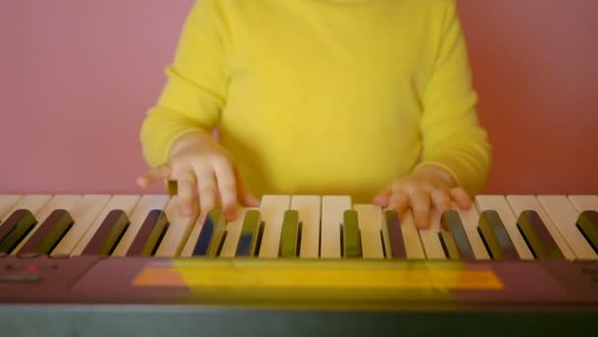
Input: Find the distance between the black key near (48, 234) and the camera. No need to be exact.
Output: Roughly 74 centimetres from the viewpoint.
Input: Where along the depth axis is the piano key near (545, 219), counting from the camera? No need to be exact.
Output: I'd estimate 78 centimetres.
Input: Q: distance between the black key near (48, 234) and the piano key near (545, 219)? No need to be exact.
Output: About 35 centimetres, straight-line.
